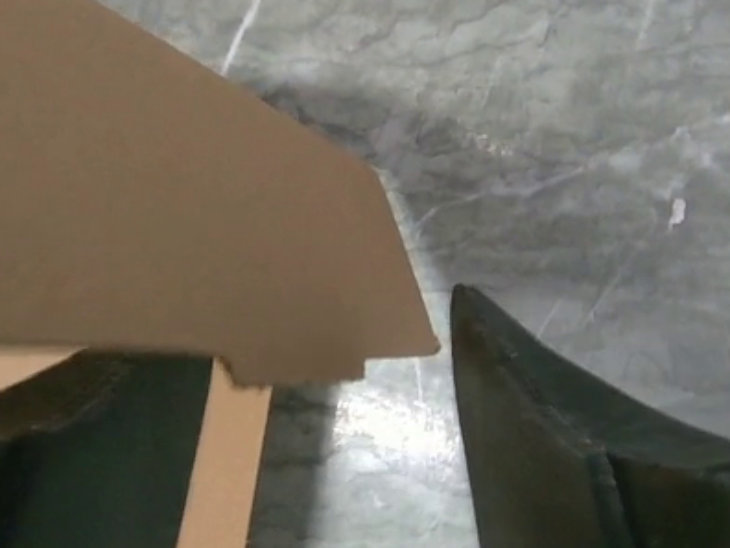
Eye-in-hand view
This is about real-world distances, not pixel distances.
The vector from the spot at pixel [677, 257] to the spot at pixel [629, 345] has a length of 1 in.
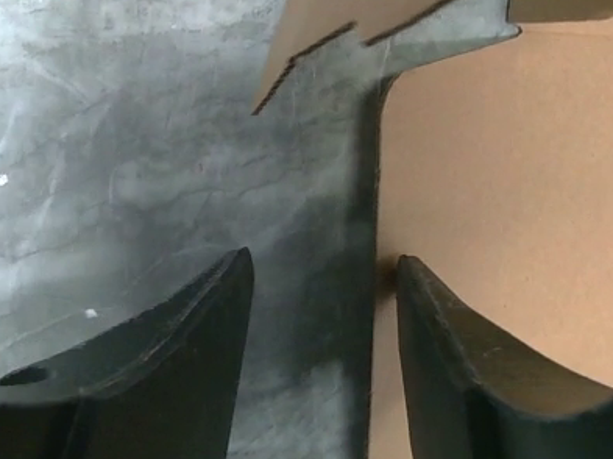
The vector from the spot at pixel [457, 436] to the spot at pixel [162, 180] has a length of 4 in.
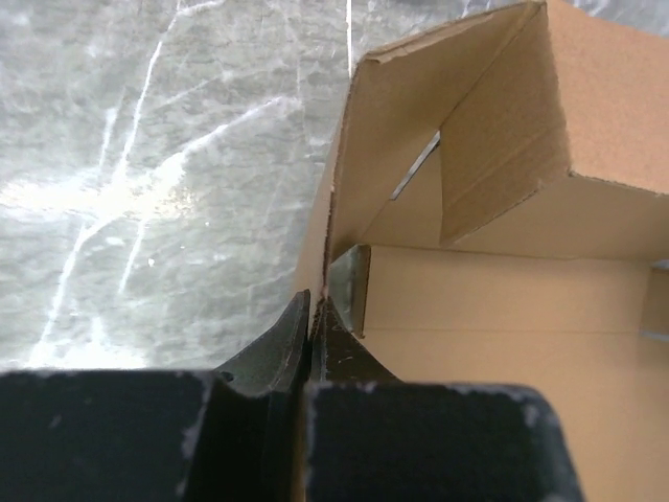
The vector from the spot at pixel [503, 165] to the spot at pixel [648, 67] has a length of 2 in.
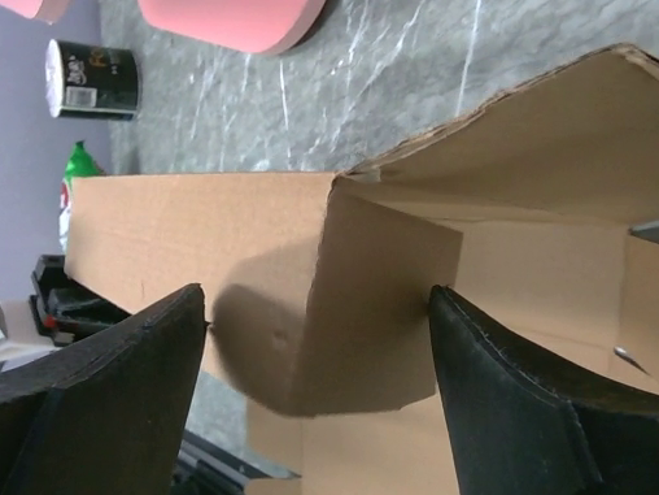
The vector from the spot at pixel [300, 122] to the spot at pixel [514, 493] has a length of 15 in.
